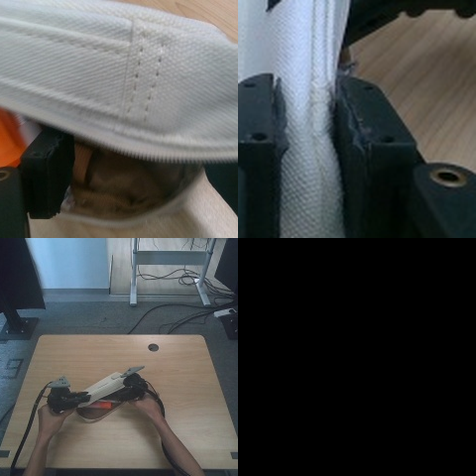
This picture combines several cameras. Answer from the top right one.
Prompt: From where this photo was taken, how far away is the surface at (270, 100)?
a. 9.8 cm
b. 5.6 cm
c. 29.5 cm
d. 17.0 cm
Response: a

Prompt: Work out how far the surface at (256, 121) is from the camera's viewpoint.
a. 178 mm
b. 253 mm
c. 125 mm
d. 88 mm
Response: d

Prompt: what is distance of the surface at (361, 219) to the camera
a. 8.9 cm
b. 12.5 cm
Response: a

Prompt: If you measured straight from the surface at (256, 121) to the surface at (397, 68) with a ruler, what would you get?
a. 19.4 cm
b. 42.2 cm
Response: a

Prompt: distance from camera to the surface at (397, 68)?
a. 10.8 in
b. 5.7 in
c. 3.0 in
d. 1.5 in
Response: a

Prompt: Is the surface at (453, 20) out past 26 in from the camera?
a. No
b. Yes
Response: a

